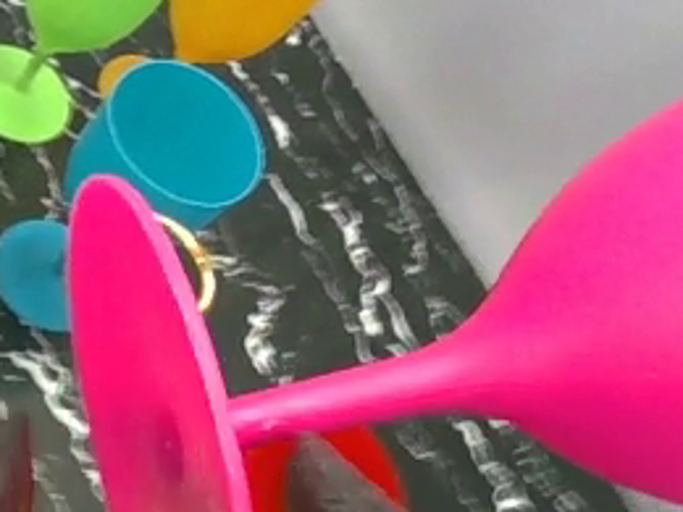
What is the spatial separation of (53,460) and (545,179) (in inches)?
17.93

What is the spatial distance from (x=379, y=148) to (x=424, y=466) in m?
0.267

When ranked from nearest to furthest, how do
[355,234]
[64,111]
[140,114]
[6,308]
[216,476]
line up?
[216,476]
[140,114]
[6,308]
[64,111]
[355,234]

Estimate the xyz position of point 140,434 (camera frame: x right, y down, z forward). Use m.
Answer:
(-0.028, 0.025, 0.139)

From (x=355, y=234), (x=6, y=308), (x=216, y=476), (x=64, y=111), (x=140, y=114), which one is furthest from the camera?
(x=355, y=234)

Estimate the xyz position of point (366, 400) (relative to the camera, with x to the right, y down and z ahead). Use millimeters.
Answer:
(3, 21, 149)

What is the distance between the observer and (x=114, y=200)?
0.130m

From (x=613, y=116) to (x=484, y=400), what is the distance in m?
0.665

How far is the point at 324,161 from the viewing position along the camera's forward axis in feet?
2.645

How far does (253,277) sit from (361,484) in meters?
0.590

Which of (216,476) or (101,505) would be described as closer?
(216,476)

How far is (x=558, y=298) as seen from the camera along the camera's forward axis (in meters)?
0.158

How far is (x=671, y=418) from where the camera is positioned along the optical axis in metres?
0.157

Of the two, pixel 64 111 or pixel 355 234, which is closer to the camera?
pixel 64 111

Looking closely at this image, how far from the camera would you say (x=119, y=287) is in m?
0.135

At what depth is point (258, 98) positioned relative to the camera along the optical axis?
31.24 inches

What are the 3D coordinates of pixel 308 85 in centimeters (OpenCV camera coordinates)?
(-2.8, -13.5, 83.8)

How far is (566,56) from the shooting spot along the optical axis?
0.798m

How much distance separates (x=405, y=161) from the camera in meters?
0.867

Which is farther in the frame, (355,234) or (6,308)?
(355,234)

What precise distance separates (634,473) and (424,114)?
73.0 cm

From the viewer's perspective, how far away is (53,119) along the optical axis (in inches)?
25.96

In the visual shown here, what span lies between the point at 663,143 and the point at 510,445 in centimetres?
64.3
